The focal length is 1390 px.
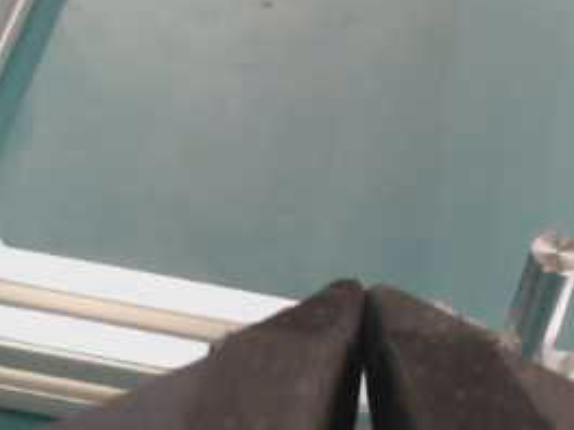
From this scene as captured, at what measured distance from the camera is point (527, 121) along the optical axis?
454 mm

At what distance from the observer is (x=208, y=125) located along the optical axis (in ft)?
1.441

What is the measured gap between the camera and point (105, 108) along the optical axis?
44.1 centimetres

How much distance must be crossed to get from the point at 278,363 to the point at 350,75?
355 millimetres

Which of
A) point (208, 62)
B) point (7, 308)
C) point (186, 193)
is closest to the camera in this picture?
point (7, 308)

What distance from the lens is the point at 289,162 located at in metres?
0.432

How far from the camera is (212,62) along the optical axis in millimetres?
459

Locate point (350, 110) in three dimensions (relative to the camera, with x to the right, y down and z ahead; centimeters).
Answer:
(2.0, -3.4, 45.0)

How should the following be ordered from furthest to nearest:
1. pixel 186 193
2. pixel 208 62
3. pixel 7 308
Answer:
1. pixel 208 62
2. pixel 186 193
3. pixel 7 308

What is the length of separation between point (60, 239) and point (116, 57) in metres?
0.079

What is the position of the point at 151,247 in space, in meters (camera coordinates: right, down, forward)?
(-0.039, 0.010, 0.404)

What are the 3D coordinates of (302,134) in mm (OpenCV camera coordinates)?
(5, -26, 441)

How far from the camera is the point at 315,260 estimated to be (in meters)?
0.406

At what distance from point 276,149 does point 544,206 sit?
3.36 inches

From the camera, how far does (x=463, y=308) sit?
0.400 meters

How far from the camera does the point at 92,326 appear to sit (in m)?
0.353

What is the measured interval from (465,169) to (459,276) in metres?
0.044

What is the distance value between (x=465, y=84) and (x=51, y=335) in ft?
0.594

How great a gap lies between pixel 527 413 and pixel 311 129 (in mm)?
347

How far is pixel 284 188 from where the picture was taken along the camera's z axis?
425 millimetres

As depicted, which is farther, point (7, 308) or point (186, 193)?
point (186, 193)

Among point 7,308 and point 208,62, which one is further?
point 208,62
